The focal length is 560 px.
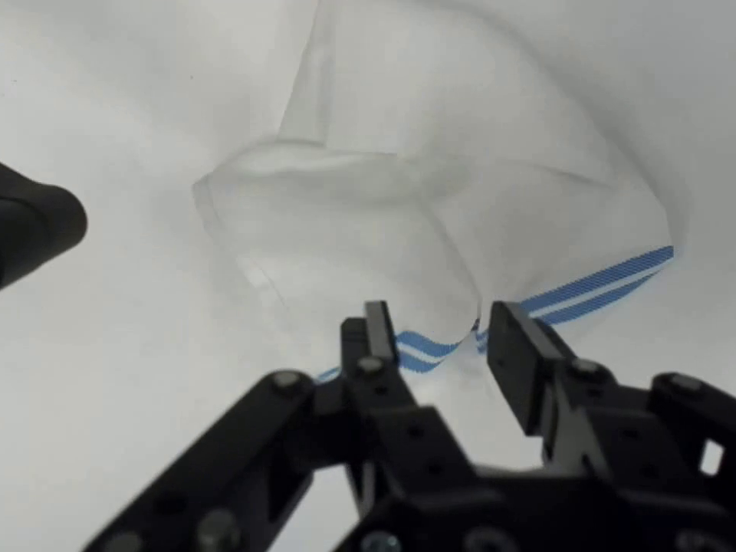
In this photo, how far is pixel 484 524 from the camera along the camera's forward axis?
3.00 inches

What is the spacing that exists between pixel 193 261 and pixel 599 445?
326 mm

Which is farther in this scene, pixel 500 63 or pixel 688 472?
pixel 500 63

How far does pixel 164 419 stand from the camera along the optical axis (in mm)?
423

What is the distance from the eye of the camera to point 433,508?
0.079 metres

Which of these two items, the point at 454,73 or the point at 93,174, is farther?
the point at 93,174

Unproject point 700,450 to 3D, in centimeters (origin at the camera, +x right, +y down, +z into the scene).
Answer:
(6.9, 3.6, 12.1)

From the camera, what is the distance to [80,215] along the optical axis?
0.708 feet

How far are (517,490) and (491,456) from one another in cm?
33.4

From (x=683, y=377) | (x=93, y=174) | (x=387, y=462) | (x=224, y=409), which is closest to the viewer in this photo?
(x=387, y=462)

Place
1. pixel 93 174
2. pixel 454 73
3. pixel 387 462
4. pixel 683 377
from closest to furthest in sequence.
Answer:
1. pixel 387 462
2. pixel 683 377
3. pixel 454 73
4. pixel 93 174

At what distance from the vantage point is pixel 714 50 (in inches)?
12.87

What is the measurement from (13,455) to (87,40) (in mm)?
329

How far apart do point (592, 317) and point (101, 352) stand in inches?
13.70

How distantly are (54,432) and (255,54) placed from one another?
0.328 m

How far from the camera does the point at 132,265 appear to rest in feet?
1.261

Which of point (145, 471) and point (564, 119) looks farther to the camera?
point (145, 471)

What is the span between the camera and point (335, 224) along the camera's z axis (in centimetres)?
33.5

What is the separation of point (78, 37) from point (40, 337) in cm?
21.4

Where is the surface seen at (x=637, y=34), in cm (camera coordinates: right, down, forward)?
(15.1, -13.6, 32.6)

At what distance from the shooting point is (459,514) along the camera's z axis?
78 mm

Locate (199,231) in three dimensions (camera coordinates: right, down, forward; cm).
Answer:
(-11.4, -3.0, 37.4)

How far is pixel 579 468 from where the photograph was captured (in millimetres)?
108
